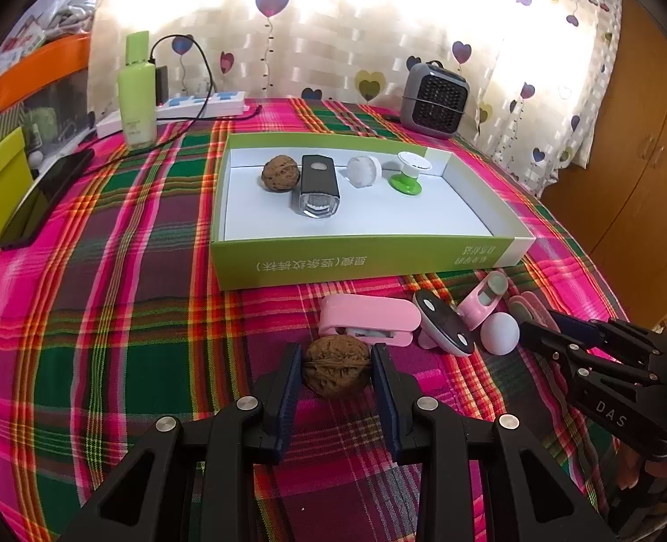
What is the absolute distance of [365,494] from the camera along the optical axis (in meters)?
0.086

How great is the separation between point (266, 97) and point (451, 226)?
44.8cm

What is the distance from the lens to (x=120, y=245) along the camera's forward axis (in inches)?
5.88

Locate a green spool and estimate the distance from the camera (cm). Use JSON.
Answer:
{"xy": [409, 175], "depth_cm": 23.9}

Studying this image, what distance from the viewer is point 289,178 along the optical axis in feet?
0.647

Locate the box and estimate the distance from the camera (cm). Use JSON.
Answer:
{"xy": [364, 263], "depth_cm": 15.3}

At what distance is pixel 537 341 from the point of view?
0.138m

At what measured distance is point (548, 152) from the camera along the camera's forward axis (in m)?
0.646

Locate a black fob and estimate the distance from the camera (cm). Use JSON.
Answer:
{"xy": [442, 326], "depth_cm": 12.5}

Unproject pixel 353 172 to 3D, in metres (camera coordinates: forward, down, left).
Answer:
(0.228, -0.086, -0.018)

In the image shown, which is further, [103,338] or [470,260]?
[470,260]

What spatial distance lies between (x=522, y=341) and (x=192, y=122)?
432 millimetres

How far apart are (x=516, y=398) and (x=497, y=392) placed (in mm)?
17

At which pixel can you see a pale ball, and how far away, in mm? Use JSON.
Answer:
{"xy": [499, 332], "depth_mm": 136}

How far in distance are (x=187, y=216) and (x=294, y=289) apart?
0.339ft

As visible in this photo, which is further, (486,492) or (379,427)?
(379,427)

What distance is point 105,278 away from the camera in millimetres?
131

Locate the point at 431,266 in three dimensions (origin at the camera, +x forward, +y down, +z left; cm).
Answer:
(17.2, -0.3, -6.5)

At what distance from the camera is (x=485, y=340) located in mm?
143

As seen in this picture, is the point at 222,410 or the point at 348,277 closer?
the point at 222,410

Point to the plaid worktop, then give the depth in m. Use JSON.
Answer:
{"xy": [113, 317], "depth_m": 0.116}

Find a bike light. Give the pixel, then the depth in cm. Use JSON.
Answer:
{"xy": [318, 189], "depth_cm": 18.4}

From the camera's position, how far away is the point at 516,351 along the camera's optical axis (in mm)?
148
